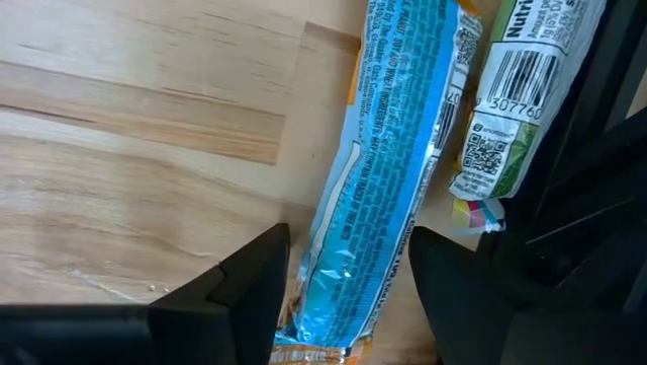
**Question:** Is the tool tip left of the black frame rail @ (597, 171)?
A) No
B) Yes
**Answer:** B)

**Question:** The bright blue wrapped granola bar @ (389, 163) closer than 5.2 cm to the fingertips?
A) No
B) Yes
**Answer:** B)

